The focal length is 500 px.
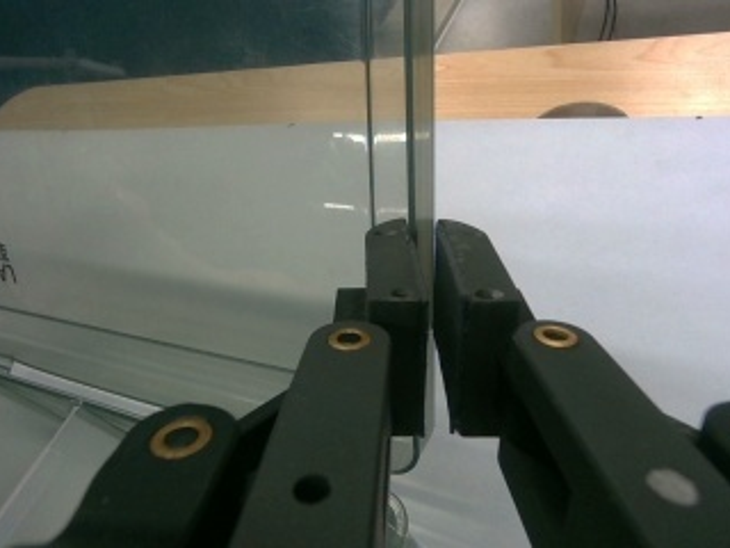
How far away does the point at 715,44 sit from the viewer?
0.256m

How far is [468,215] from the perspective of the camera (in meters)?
0.204

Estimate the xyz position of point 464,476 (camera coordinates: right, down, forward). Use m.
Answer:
(0.029, 0.058, 0.141)

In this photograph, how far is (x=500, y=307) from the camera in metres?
0.076

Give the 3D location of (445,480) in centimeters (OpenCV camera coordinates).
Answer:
(2.4, 6.0, 14.2)

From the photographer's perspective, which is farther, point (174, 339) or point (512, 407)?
point (174, 339)

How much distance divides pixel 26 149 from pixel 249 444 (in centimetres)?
16.2

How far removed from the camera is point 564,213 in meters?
0.189

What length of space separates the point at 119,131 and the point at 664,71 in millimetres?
262

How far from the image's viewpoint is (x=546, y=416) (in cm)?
6.1

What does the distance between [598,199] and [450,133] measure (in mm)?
82

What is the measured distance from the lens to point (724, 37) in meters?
0.257

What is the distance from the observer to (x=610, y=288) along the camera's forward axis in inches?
6.45

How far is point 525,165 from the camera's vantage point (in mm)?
212

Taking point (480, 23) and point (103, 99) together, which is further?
point (480, 23)

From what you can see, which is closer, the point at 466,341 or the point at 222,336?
the point at 466,341

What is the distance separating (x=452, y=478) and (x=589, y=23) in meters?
1.664
